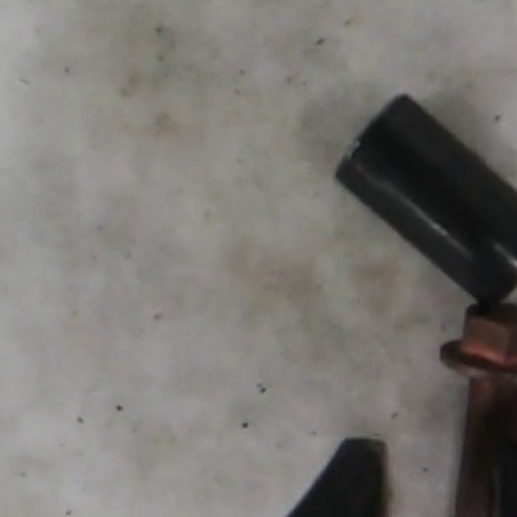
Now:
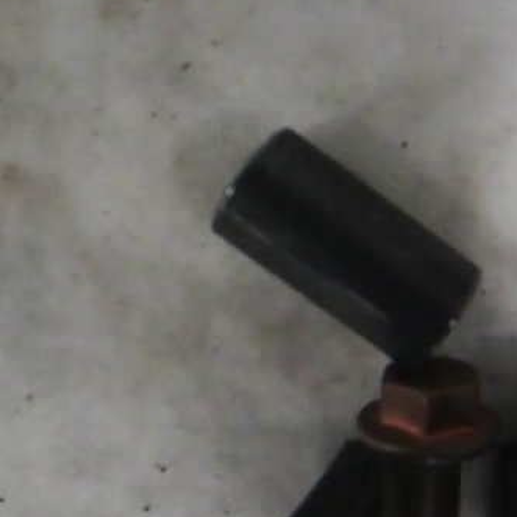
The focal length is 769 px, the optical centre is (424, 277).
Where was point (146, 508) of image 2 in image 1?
[244, 424]
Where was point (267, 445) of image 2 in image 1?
[357, 375]
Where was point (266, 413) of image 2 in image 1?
[358, 345]
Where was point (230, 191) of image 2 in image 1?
[356, 144]
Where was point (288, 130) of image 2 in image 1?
[405, 95]
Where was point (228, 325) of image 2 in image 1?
[333, 266]
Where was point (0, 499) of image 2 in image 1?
[120, 406]
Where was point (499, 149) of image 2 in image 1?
out of view
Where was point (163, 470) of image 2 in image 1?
[262, 391]
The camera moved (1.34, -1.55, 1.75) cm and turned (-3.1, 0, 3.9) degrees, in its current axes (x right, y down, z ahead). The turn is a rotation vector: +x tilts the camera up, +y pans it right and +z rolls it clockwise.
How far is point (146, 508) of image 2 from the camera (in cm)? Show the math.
In image 1: (244, 424)
Lens distortion: small
Without the rotation = (244, 424) rotated by (3.1, 0, -3.9) degrees = (255, 393)
Parallax in y = 393 - 508 = -115 px
Pixels from centre = 393 - 277 = 116 px
Depth = (focal length * move down - pixels from centre * move ahead) / parallax = (769 * (-1.55) - 116 * 1.75) / (-115) = (-1191.95 - 203) / (-115) = -1394.95 / (-115) = 12.1 cm
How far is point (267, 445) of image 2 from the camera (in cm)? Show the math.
In image 1: (357, 375)
Lens distortion: small
Without the rotation = (357, 375) rotated by (3.1, 0, -3.9) degrees = (363, 337)
Parallax in y = 337 - 445 = -108 px
Pixels from centre = 337 - 277 = 60 px
Depth = (focal length * move down - pixels from centre * move ahead) / parallax = (769 * (-1.55) - 60 * 1.75) / (-108) = (-1191.95 - 105) / (-108) = -1296.95 / (-108) = 12.0 cm
